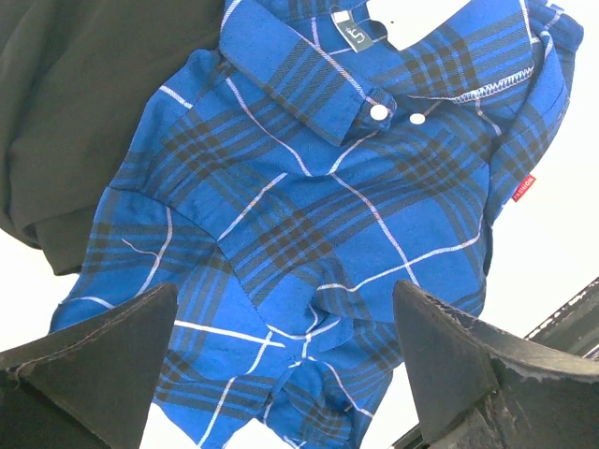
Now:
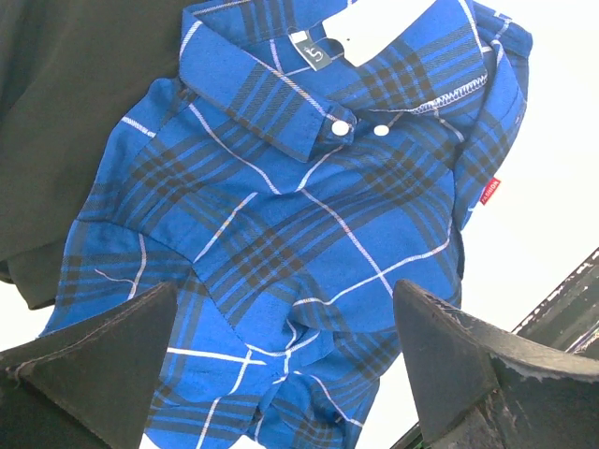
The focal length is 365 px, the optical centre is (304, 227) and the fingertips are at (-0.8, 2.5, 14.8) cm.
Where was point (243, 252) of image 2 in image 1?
[271, 232]
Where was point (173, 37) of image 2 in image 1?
[216, 8]
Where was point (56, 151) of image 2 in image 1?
[93, 115]
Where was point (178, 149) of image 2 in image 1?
[213, 122]
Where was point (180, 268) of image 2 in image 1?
[204, 245]
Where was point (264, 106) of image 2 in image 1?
[303, 85]
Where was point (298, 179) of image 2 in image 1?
[330, 162]
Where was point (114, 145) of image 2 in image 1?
[150, 114]
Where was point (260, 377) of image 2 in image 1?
[278, 359]
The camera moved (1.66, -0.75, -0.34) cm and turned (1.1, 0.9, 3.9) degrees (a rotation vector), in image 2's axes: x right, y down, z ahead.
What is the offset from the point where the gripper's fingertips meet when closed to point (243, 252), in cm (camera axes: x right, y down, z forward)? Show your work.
Same point in image 1: (271, 232)
Lens distortion: small
With the camera's turn undone = (271, 232) rotated by (-1.1, -0.9, -3.9) degrees = (266, 241)
Parallax in x = 266 - 243 = 23 px
Pixels from centre = 266 - 304 = -38 px
Depth = (focal length × move right - pixels from centre × move ahead) / parallax = (365 × 1.66 - (-38) × (-0.34)) / 23 = (605.9 - 12.92) / 23 = 592.98 / 23 = 25.8 cm
Right of the camera = (x - centre x) × depth / focal length = (243 - 304) × 25.8 / 365 = -4.3 cm
Down from the camera = (y - centre y) × depth / focal length = (252 - 227) × 25.8 / 365 = 1.8 cm
From the fingertips = (right, down, depth) - fingertips = (-4.3, 1.8, 25.8) - (-0.8, 2.5, 14.8) = (-3.5, -0.7, 11.0) cm
Between the fingers? no
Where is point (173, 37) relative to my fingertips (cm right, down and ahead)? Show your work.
Same point in image 1: (216, 8)
Lens distortion: small
With the camera's turn undone = (216, 8) rotated by (-1.1, -0.9, -3.9) degrees = (197, 23)
Parallax in x = 197 - 173 = 24 px
Pixels from centre = 197 - 304 = -107 px
Depth = (focal length × move right - pixels from centre × move ahead) / parallax = (365 × 1.66 - (-107) × (-0.34)) / 24 = (605.9 - 36.38) / 24 = 569.52 / 24 = 23.7 cm
Right of the camera = (x - centre x) × depth / focal length = (173 - 304) × 23.7 / 365 = -8.5 cm
Down from the camera = (y - centre y) × depth / focal length = (37 - 227) × 23.7 / 365 = -12.3 cm
From the fingertips = (right, down, depth) - fingertips = (-8.5, -12.3, 23.7) - (-0.8, 2.5, 14.8) = (-7.7, -14.8, 8.9) cm
Between the fingers? no
